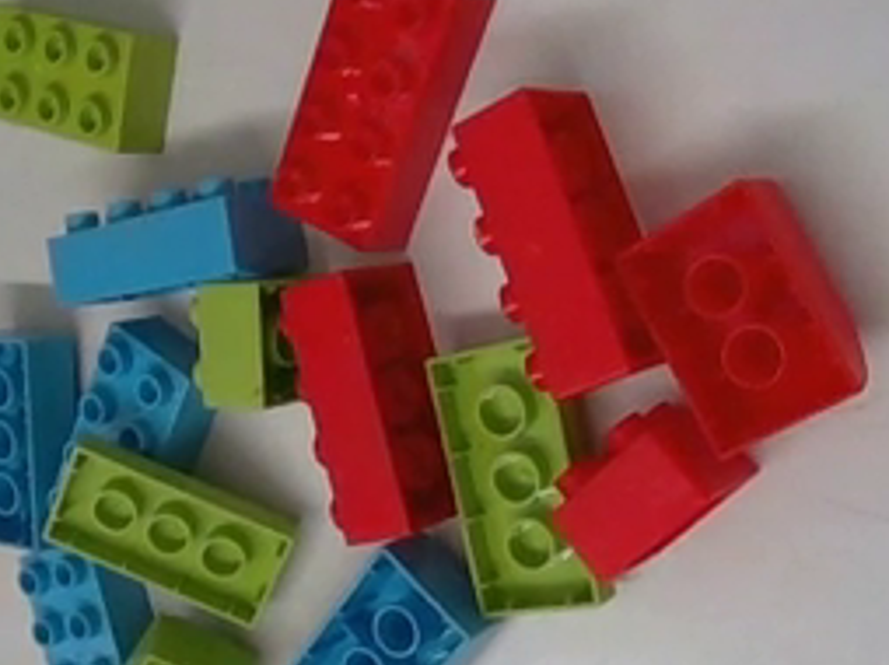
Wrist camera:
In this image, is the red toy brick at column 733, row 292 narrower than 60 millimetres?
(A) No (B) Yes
(B) Yes
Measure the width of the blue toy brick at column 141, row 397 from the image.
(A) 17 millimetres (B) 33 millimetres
(B) 33 millimetres
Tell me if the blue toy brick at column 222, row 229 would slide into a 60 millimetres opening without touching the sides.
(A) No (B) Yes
(B) Yes
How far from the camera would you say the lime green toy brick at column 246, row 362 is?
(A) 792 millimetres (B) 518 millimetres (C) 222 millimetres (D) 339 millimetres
(D) 339 millimetres
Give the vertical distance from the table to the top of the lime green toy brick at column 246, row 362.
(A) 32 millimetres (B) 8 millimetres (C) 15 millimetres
(A) 32 millimetres
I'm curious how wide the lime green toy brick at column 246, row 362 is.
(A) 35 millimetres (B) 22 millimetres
(B) 22 millimetres
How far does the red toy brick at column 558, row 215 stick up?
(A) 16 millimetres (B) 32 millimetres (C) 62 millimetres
(B) 32 millimetres
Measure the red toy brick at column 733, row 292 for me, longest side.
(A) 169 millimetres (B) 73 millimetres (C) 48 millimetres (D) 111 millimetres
(C) 48 millimetres
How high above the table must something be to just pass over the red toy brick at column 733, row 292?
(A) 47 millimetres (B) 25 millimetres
(B) 25 millimetres
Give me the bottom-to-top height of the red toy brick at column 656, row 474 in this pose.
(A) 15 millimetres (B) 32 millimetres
(B) 32 millimetres
